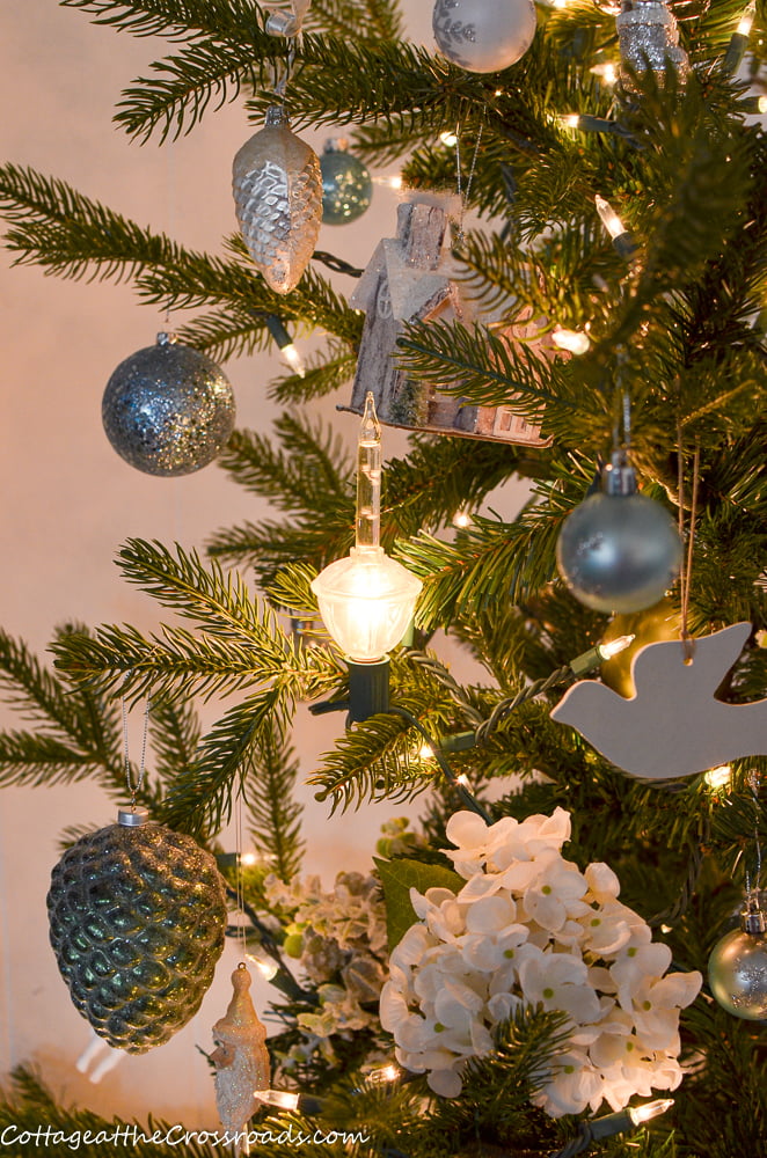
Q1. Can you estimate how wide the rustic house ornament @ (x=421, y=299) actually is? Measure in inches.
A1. 4 inches

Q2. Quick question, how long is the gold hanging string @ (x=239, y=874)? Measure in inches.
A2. 4 inches

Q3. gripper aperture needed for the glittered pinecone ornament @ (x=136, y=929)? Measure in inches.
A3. 3 inches

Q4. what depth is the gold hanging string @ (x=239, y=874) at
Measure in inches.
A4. 32 inches

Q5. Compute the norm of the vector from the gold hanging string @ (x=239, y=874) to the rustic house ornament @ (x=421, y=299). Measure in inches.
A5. 13 inches

